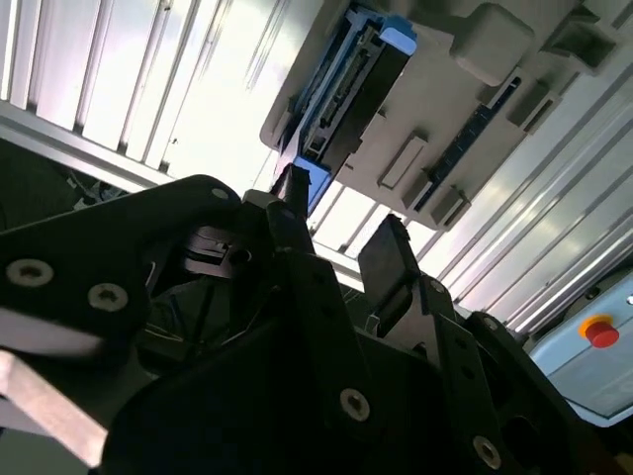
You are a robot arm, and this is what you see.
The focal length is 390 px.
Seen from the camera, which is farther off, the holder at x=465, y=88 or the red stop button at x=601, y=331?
the red stop button

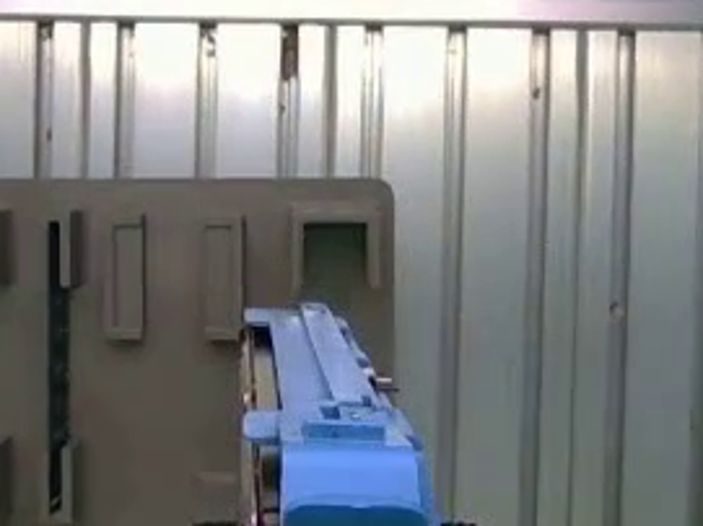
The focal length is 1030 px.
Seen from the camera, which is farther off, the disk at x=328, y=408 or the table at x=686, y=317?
the table

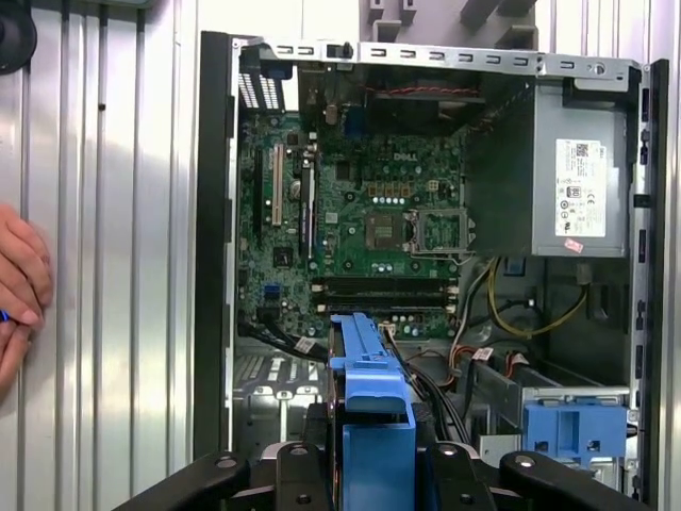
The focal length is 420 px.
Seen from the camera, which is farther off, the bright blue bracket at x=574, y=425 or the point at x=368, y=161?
the point at x=368, y=161

